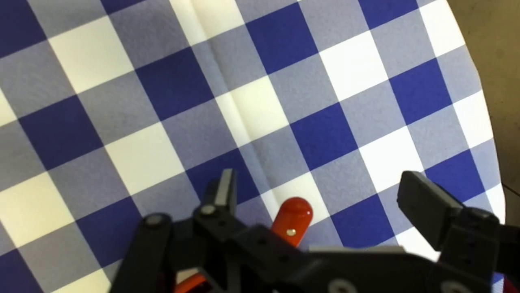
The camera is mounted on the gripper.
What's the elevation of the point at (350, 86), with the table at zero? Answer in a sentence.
Measured up from the table, the point at (350, 86) is at 0.0cm.
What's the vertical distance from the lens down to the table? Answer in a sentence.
The camera is 23.1cm above the table.
